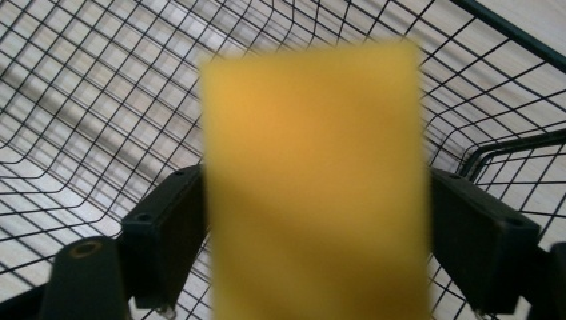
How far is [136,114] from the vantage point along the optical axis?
0.516ft

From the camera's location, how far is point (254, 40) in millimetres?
161

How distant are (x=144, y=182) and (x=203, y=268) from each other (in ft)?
0.183

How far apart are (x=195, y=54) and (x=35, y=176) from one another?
0.357 ft

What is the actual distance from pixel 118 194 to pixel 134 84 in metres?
0.060

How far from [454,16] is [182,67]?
0.155 m

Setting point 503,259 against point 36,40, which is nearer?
point 503,259

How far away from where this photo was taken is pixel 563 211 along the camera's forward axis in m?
0.155

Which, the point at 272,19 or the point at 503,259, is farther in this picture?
the point at 272,19

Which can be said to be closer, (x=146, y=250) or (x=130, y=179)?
(x=146, y=250)

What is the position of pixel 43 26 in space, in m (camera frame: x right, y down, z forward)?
(-0.133, -0.075, 0.161)

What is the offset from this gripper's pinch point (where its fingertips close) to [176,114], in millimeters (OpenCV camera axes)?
(-66, -31, 45)

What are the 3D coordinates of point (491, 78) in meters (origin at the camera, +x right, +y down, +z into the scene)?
(0.116, -0.045, 0.160)

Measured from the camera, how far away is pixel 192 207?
0.262 feet

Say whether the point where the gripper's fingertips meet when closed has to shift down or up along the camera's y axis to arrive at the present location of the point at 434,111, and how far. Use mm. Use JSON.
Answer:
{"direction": "up", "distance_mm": 33}

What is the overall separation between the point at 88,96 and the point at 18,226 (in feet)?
0.255

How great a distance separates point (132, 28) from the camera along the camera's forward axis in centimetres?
16.1

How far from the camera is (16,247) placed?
0.152m

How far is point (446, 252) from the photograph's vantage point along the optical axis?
0.259 feet

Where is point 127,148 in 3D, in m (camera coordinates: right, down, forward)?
(-0.084, -0.006, 0.156)

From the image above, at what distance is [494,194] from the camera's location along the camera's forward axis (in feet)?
0.507

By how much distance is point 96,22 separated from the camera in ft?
0.527

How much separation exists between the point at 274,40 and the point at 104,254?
136 millimetres

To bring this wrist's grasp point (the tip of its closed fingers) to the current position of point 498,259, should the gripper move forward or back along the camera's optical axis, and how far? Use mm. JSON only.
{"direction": "back", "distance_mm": 51}

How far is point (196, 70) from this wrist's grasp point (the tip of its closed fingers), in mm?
92
